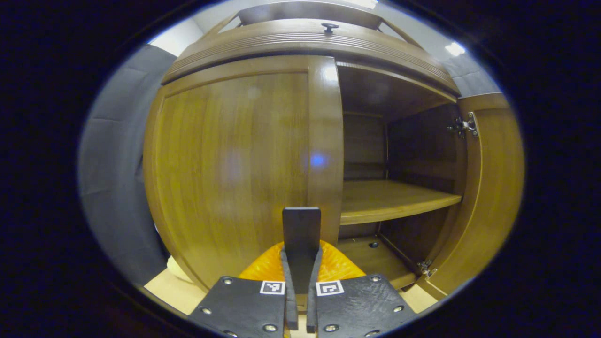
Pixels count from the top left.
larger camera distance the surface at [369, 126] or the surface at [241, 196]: The surface at [369, 126].
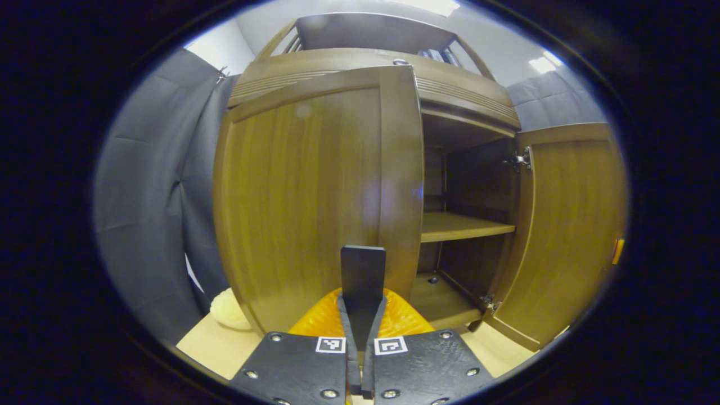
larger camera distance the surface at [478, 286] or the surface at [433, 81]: The surface at [478, 286].
